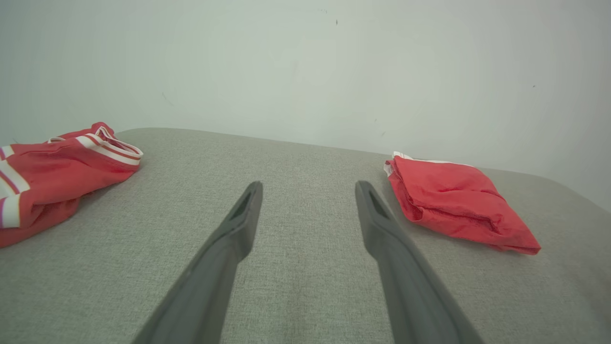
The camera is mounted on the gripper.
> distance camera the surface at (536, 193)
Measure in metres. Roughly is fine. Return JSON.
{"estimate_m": 0.43}
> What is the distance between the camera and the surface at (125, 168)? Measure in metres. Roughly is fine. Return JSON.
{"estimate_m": 0.29}
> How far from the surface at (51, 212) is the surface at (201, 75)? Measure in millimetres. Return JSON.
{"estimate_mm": 467}
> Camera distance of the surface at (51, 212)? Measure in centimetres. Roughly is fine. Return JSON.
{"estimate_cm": 21}
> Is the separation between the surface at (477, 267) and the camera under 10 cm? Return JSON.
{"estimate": false}
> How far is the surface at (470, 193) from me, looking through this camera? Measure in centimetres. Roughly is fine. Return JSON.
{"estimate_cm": 29}
